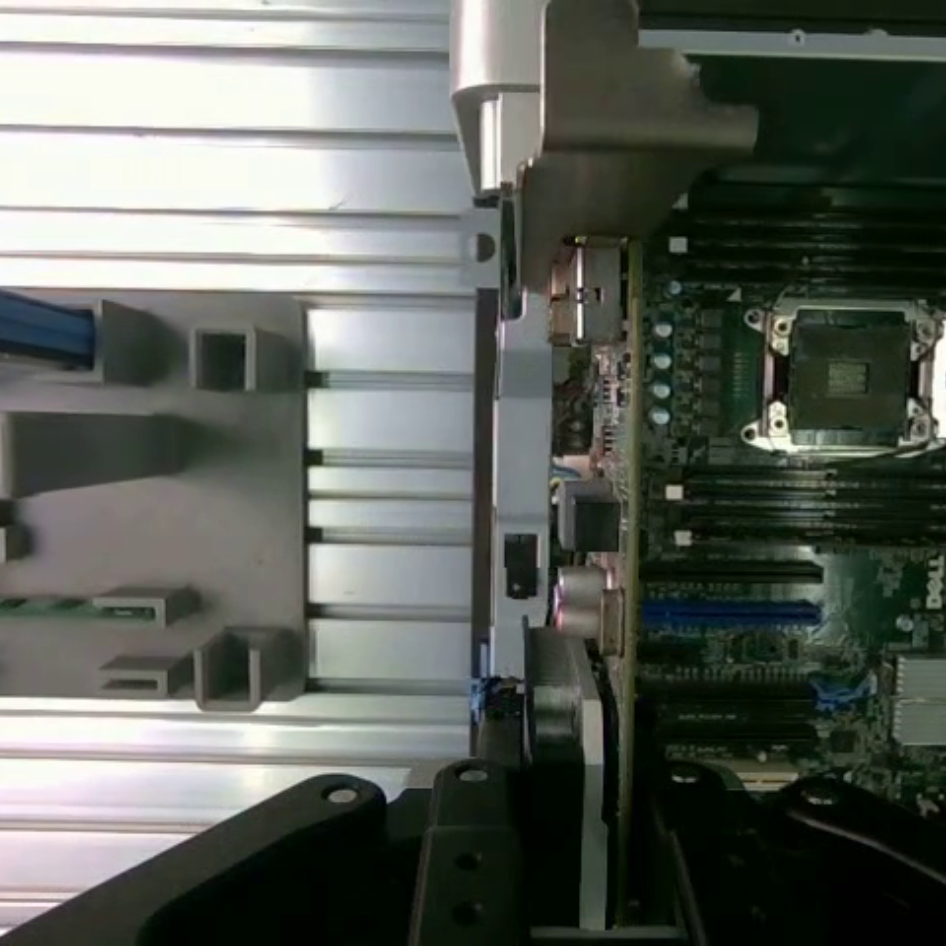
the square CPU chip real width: 57 millimeters
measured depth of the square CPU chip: 371 millimeters
